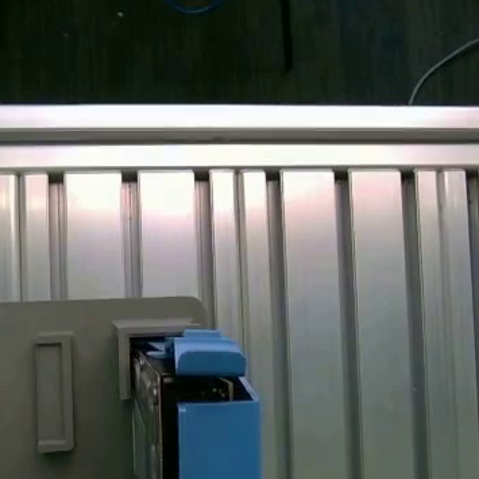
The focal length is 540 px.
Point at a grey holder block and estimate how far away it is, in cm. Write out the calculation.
Pixel: (54, 346)
Endpoints: (54, 332), (54, 451)
Span in the image = 451 - 332 = 119 px
Real span: about 5.8 cm
Distance = focal length * real span / span in the image = 540 * 5.8 / 119 = 26.3 cm
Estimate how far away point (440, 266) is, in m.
0.303
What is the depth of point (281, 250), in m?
0.295
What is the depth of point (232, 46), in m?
1.122
